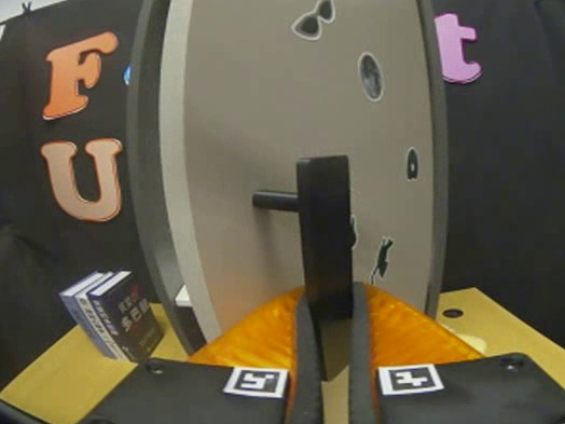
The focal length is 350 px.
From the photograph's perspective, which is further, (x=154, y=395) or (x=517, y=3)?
(x=517, y=3)

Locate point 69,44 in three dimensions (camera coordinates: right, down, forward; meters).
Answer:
(-0.811, -0.643, 0.975)

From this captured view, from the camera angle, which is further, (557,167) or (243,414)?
(557,167)

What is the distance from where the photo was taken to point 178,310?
0.47 meters

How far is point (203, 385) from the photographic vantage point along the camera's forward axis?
0.276 ft

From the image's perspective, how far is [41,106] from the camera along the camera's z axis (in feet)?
3.26

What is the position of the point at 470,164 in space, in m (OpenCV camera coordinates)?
(0.562, -0.154, 0.945)

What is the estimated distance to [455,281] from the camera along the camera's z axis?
1.02m

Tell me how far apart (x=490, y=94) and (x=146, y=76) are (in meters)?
0.98

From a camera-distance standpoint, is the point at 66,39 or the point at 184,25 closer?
the point at 184,25

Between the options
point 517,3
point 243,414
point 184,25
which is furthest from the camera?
point 517,3

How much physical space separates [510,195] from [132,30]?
1.40 meters

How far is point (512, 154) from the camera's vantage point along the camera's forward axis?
0.93 metres

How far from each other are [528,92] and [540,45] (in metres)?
0.23

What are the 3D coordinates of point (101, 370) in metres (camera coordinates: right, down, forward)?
(-0.441, 0.441, 0.679)

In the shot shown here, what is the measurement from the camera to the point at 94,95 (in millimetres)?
979

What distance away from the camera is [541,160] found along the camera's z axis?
3.005 ft

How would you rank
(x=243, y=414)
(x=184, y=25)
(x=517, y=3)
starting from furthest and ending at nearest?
(x=517, y=3), (x=184, y=25), (x=243, y=414)

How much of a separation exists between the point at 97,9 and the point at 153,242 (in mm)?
1145

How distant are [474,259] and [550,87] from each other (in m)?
0.73

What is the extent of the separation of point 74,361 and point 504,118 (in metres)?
1.45

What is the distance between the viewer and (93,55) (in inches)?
38.29

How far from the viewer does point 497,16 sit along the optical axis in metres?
0.85
